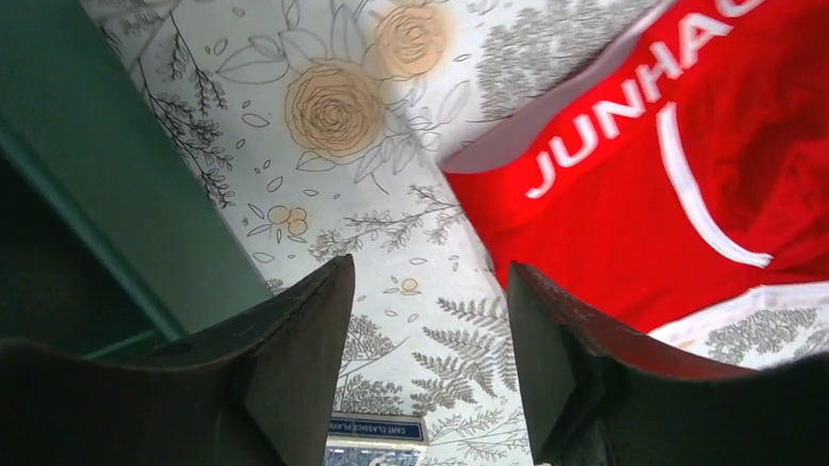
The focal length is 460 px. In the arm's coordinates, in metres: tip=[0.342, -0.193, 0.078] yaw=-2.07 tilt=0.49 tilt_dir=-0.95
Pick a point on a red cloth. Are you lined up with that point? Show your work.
Red cloth: pixel (705, 199)
Going straight down, the gripper lands at: (399, 196)
Error right in the image ≈ 0.160 m
Error up in the image ≈ -0.014 m
Image right, in the arm's axes = (cos(yaw), sin(yaw)) = (cos(-2.07), sin(-2.07)) = (-0.479, -0.878)
Image up, in the arm's axes = (-sin(yaw), cos(yaw)) = (0.878, -0.479)
Move = error right × image right + error up × image up = 0.160 × (-0.479, -0.878) + (-0.014) × (0.878, -0.479) = (-0.089, -0.134) m
New position = tip + move = (0.342, -0.193) + (-0.089, -0.134) = (0.253, -0.327) m
Distance to move = √((-0.089)² + (-0.134)²) = 0.161 m
Lined up (within 0.02 m)? 0.161 ≥ 0.02, so no
